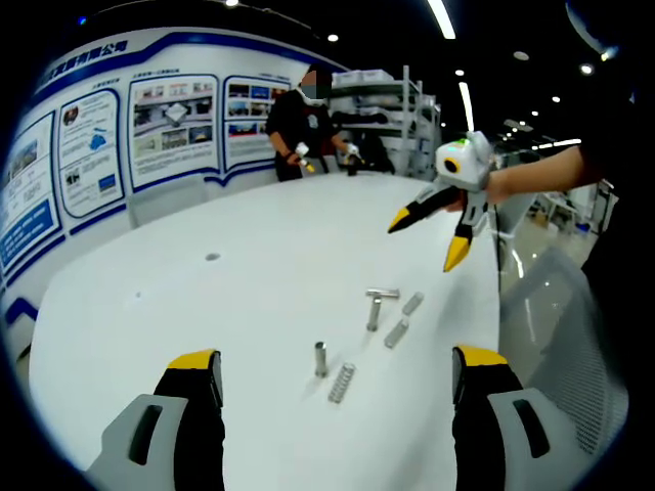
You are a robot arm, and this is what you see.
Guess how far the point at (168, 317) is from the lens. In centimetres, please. 28.5
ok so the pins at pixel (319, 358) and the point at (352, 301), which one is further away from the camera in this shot point at (352, 301)
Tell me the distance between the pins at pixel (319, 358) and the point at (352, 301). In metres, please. 0.156
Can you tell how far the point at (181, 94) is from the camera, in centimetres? 126.0
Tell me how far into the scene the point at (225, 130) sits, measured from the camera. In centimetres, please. 184.4
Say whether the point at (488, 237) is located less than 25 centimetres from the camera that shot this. No.
